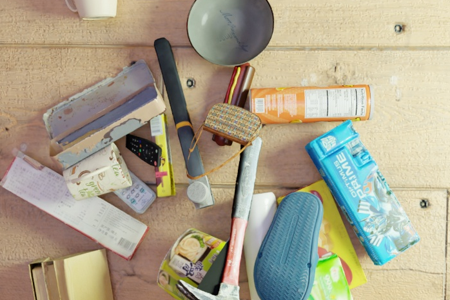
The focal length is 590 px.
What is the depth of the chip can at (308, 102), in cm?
103.6
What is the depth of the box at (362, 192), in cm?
103.3
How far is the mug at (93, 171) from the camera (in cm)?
100.5
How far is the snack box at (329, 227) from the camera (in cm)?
105.6
